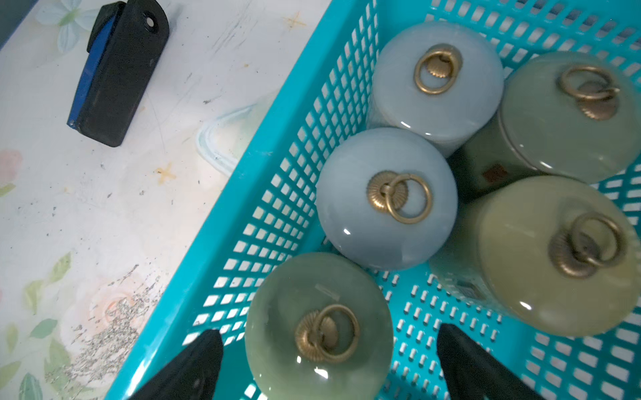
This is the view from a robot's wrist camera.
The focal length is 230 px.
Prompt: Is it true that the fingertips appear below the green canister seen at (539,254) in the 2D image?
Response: Yes.

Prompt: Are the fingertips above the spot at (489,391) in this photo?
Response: Yes.

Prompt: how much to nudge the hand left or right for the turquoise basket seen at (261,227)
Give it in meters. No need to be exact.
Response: 0.04 meters to the left to line up with the turquoise basket seen at (261,227).

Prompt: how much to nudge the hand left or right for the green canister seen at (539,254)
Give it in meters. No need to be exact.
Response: 0.11 meters to the right to line up with the green canister seen at (539,254).

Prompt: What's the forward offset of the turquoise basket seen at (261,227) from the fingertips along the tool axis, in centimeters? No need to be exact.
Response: Approximately 6 centimeters.

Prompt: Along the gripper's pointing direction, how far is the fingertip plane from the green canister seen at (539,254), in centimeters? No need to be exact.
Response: About 3 centimeters along the axis.

